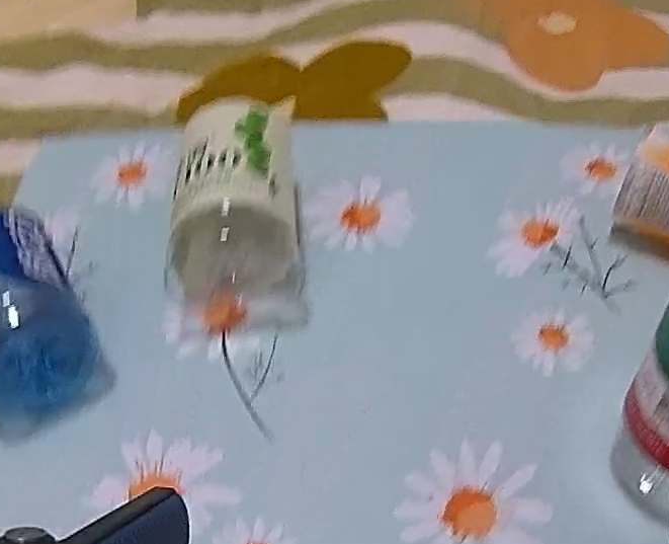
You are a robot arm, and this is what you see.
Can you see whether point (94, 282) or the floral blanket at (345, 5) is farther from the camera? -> floral blanket at (345, 5)
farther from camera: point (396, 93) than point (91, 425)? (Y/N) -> Y
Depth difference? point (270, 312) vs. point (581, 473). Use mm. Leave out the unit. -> 68
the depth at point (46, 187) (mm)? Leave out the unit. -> 440
